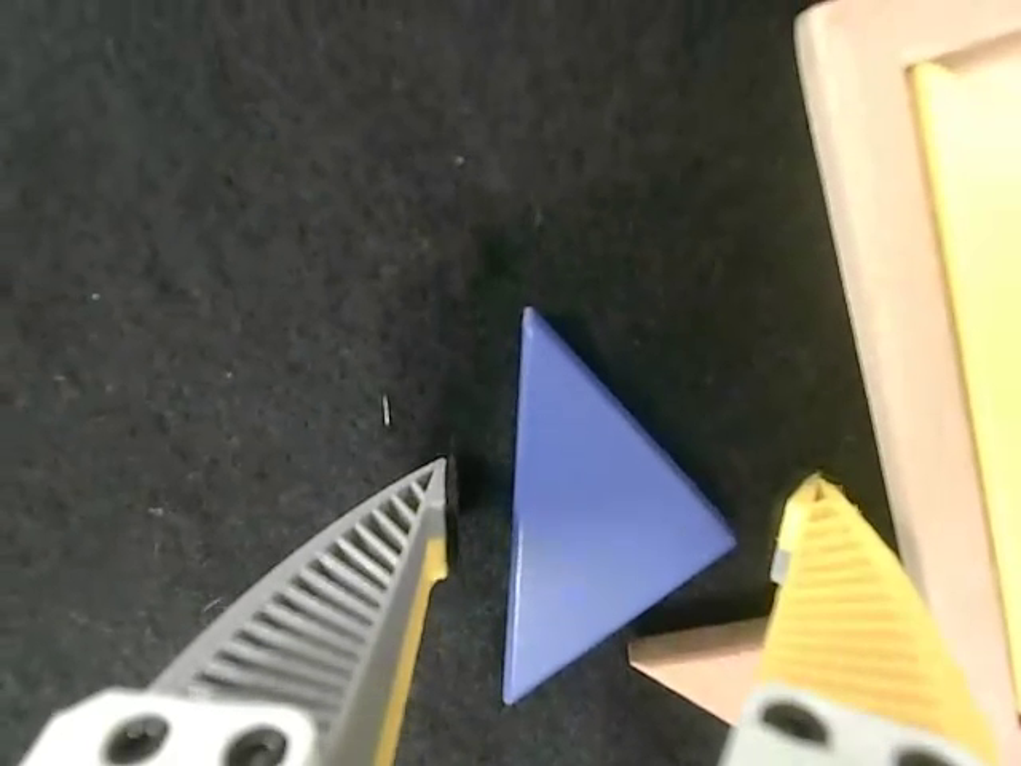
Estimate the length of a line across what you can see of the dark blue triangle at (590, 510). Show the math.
Actual span ≈ 3.5 cm
Edge pixels: (513, 506), (722, 517)
Apparent span = √((722 − 513)² + (517 − 506)²) = 209 px
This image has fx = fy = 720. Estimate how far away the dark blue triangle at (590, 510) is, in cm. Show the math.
Distance from the camera = focal length × actual span ÷ apparent span = 720 × 3.5 ÷ 209 = 12.1 cm
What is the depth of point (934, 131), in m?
0.101
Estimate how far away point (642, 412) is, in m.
0.119
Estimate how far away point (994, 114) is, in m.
0.100
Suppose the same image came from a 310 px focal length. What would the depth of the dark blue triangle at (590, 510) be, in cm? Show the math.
Distance from the camera = focal length × actual span ÷ apparent span = 310 × 3.5 ÷ 209 = 5.2 cm
